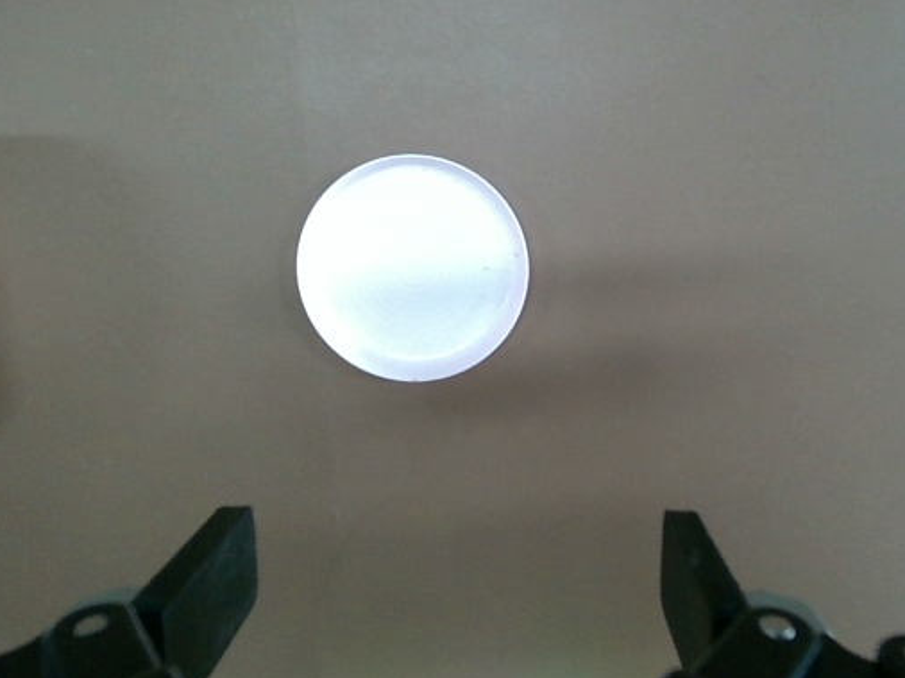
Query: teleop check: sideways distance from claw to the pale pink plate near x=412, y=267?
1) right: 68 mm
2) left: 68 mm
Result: 2) left: 68 mm
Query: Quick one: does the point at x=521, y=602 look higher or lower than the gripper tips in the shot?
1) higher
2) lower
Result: 2) lower
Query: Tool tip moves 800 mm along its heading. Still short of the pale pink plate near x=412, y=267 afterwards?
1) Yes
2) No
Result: 2) No
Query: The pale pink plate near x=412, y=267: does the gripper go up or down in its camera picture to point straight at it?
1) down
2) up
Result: 2) up
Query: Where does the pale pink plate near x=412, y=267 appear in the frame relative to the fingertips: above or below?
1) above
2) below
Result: 1) above
